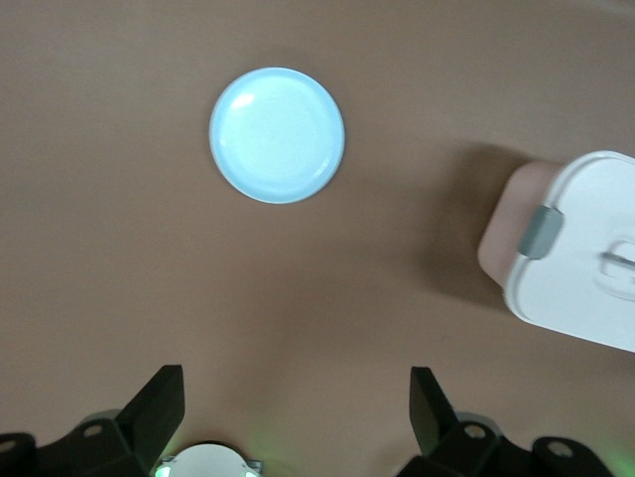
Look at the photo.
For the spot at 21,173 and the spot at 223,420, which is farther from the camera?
Probably the spot at 223,420.
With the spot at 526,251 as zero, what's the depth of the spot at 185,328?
by 15.8 centimetres
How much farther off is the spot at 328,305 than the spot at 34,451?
Roughly 54.9 centimetres.
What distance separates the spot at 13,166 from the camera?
It's 53.9 centimetres away.
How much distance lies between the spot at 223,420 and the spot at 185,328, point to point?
Straight line: 20.0 centimetres.
